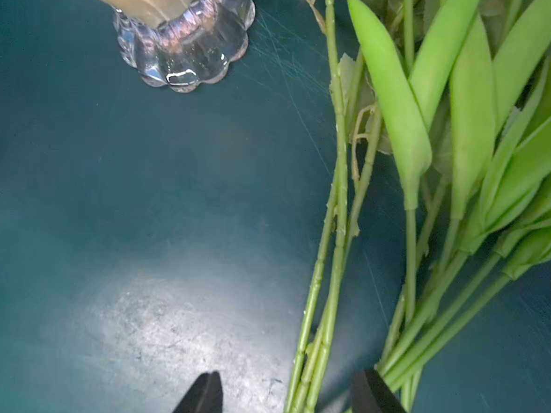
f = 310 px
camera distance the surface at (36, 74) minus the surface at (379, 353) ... 41 millimeters
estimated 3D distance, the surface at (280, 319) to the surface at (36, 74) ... 231 millimeters
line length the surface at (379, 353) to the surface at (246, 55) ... 192 millimeters
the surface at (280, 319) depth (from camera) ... 192 millimeters
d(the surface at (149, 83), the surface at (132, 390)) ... 186 millimeters
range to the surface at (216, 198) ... 203 millimeters
